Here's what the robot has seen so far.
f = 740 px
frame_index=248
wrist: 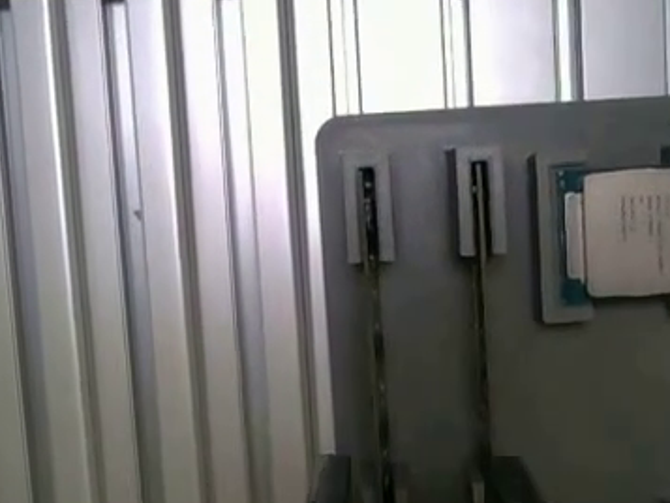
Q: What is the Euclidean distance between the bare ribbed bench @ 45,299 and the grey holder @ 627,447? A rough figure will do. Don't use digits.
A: twenty-two centimetres
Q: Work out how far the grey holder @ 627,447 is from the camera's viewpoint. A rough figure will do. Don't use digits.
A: twenty-six centimetres
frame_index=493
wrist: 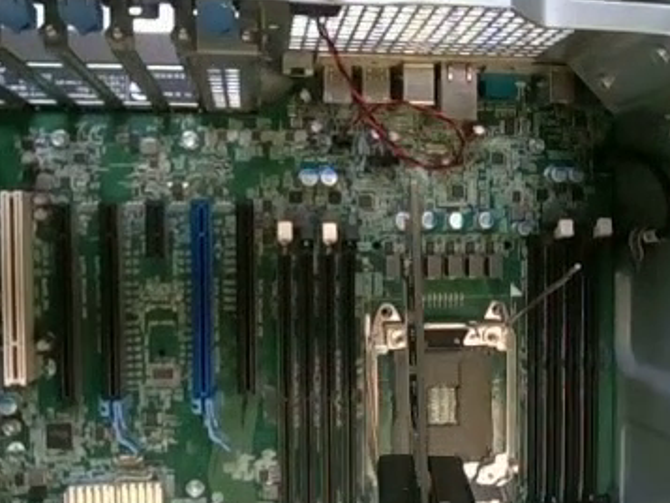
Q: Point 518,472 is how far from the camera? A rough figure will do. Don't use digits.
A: thirty-seven centimetres
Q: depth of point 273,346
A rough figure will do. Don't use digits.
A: thirty-six centimetres
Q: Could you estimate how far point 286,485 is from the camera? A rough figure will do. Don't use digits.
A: thirty-five centimetres
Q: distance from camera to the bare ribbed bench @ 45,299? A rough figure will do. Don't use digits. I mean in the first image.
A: twenty-seven centimetres
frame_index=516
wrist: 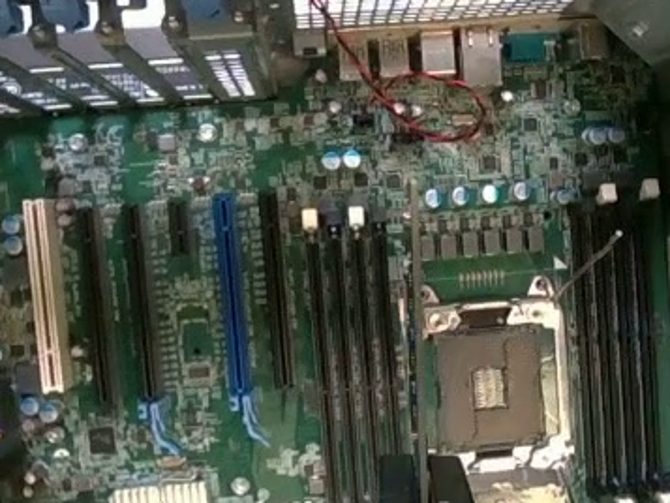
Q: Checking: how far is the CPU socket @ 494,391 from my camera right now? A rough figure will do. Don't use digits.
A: thirty-five centimetres
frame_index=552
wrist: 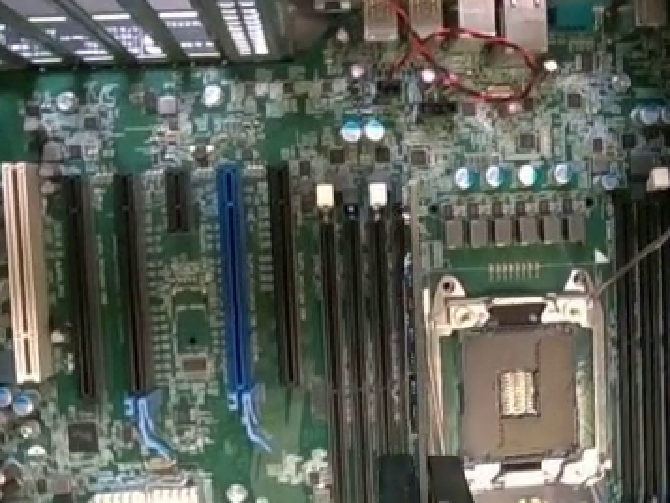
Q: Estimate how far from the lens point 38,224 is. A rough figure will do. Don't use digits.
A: thirty centimetres
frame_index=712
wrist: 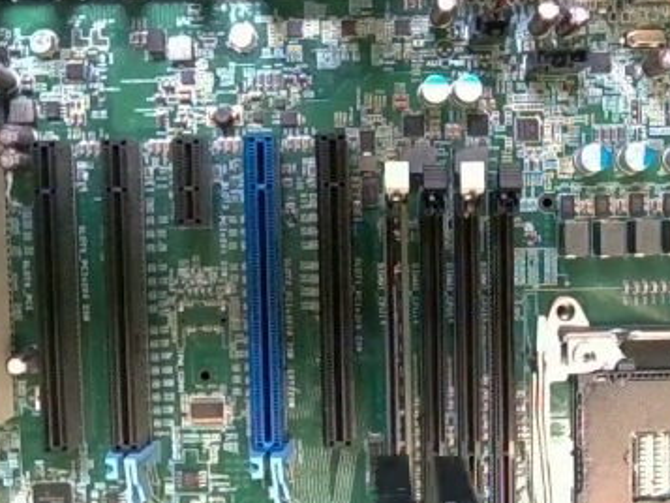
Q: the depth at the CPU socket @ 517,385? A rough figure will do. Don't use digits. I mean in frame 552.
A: thirty-one centimetres
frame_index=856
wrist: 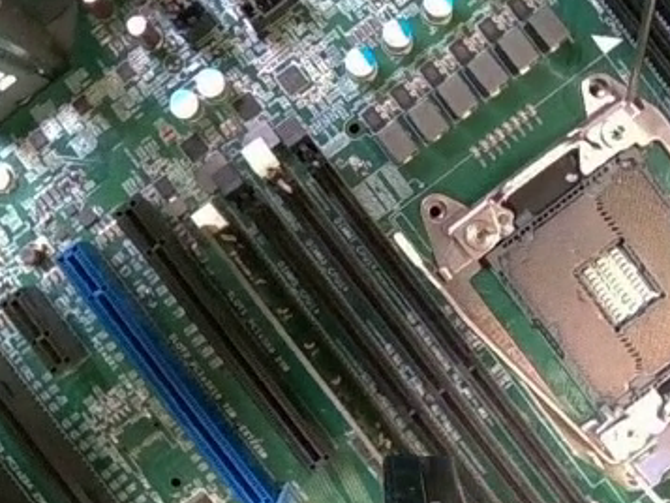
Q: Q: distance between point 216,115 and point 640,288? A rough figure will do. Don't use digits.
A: thirteen centimetres
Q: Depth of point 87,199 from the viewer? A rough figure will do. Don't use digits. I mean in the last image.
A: twenty-one centimetres
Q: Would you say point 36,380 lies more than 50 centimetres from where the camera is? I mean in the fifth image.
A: nope
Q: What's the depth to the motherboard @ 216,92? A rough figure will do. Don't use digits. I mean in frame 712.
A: twenty-two centimetres
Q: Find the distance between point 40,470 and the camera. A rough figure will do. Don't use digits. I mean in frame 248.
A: twenty-seven centimetres
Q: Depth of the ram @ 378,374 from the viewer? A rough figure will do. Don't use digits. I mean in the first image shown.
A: twenty-five centimetres
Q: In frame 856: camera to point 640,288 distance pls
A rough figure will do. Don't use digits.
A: twenty centimetres
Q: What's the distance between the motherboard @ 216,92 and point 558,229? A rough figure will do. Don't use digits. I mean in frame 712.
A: eleven centimetres
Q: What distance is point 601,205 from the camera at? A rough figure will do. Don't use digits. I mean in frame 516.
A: thirty-four centimetres
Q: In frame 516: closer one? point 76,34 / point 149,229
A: point 76,34
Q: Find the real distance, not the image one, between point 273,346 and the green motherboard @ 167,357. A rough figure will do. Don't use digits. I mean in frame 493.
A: five centimetres
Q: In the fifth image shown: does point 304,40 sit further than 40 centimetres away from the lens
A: nope
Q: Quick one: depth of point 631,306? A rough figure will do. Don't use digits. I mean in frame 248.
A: twenty-five centimetres
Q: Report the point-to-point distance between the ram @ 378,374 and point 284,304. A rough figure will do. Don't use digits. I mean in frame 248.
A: four centimetres
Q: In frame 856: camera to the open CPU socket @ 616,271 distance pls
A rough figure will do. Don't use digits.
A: twenty centimetres
